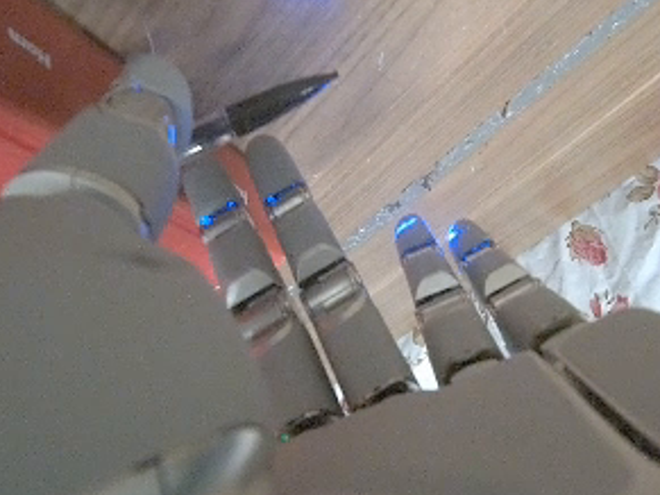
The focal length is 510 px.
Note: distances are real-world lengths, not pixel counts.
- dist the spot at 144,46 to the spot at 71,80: 31 millimeters
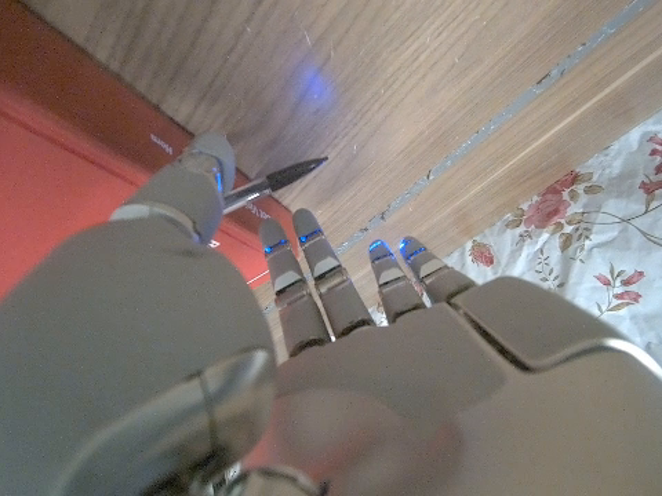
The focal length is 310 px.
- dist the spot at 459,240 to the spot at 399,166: 278 millimeters
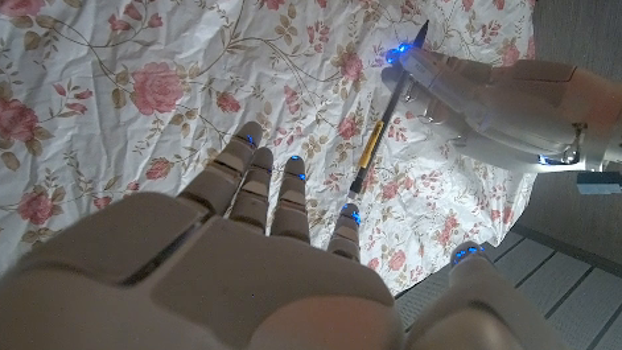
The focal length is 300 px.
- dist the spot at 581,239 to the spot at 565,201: 257 millimeters
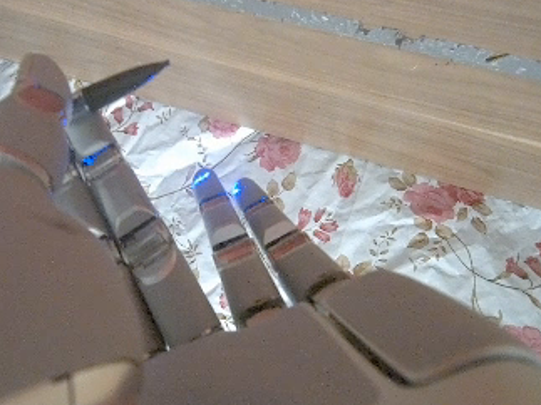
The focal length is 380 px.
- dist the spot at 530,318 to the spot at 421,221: 157 millimeters
